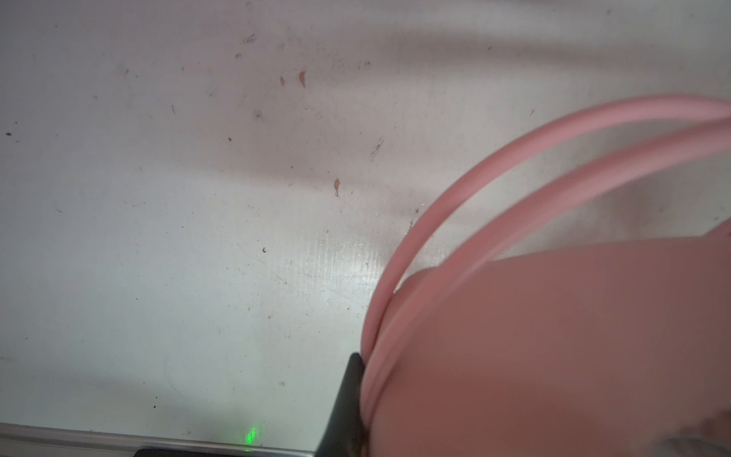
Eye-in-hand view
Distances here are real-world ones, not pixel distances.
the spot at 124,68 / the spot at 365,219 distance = 17.1 centimeters.
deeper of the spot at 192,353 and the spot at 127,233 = The spot at 192,353.
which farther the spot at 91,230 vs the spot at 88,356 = The spot at 88,356.
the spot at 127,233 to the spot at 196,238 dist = 5.0 centimeters.
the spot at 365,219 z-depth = 17.7 centimeters.
